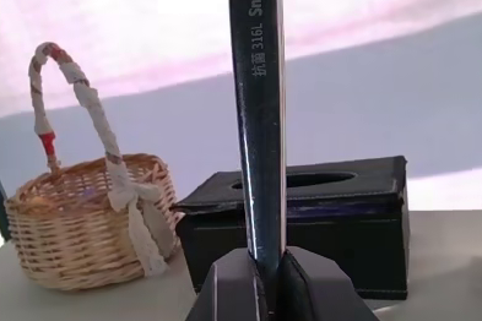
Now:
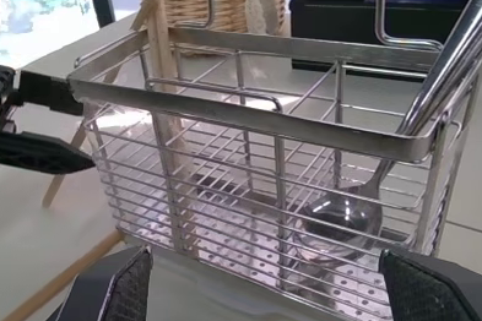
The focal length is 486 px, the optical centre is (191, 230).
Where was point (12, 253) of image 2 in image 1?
out of view
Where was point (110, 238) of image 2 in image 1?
out of view
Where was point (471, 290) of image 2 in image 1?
on the gripper
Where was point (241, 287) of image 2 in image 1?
out of view
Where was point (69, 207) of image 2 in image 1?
out of view
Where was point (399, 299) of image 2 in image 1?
on the gripper
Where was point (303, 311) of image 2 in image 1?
out of view
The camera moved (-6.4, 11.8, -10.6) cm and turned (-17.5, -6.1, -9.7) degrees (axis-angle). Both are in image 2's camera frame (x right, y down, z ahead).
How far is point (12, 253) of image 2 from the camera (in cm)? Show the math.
Match in image 1: out of view, so can't triangulate
Estimated depth: about 39.1 cm
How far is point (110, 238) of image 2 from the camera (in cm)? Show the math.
Match in image 1: out of view, so can't triangulate
Estimated depth: about 38.3 cm
